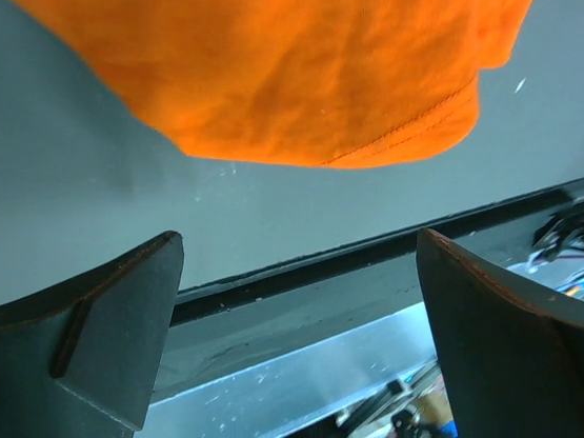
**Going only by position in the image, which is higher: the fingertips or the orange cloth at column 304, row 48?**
the orange cloth at column 304, row 48

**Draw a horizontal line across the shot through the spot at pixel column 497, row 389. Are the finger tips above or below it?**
above

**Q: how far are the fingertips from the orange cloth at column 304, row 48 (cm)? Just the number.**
7

